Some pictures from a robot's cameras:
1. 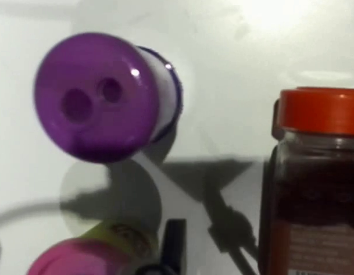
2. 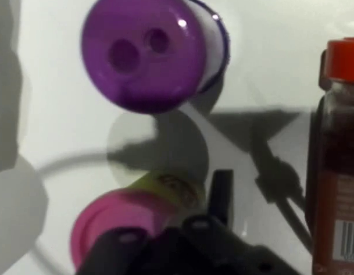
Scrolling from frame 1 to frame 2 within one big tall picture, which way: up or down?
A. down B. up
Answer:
A
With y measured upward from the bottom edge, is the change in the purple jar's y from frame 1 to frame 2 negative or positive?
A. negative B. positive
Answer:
B
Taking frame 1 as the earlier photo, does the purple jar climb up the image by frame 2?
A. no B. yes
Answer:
B
